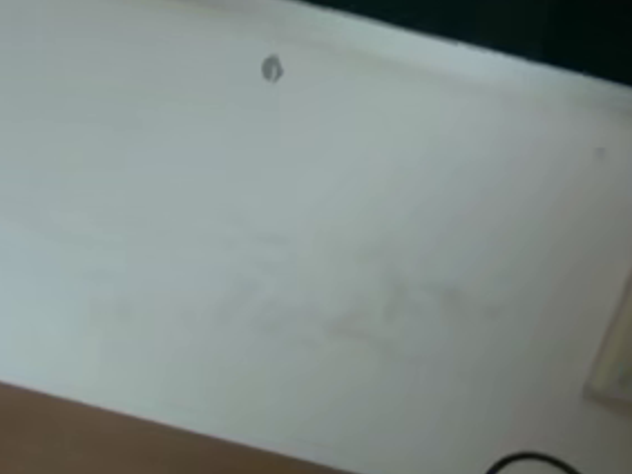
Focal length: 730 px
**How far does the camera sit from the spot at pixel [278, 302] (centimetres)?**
64.4

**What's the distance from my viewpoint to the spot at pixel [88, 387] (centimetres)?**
64.7

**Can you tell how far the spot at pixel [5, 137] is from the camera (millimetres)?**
595

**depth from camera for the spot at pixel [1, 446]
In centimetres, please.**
54.5

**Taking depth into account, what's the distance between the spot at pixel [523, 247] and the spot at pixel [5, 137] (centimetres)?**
45.4

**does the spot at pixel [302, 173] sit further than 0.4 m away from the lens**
yes

